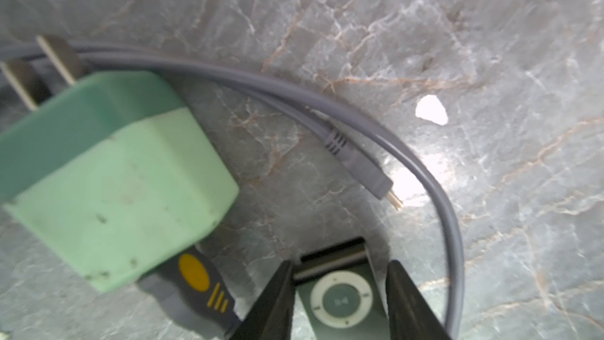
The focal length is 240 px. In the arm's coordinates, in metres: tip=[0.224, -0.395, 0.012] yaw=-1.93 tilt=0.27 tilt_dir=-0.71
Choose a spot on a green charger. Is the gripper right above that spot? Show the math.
Green charger: pixel (110, 182)
Where the gripper would land: (337, 273)
Gap right in the picture ≈ -0.057 m
Gap up in the picture ≈ 0.048 m
Picture right, in the arm's axes = (cos(yaw), sin(yaw)) = (cos(-1.93), sin(-1.93)) = (-0.352, -0.936)
Picture up, in the arm's axes = (-sin(yaw), cos(yaw)) = (0.936, -0.352)
Move = gap right * picture right + gap up * picture up = -0.057 * (-0.352, -0.936) + 0.048 * (0.936, -0.352) = (0.065, 0.036) m
Target = tip + move = (0.224, -0.395) + (0.065, 0.036) = (0.289, -0.359) m
Distance to move = sqrt(0.065^2 + 0.036^2) = 0.074 m
Lined up (within 0.02 m)? 0.074 >= 0.02, so no
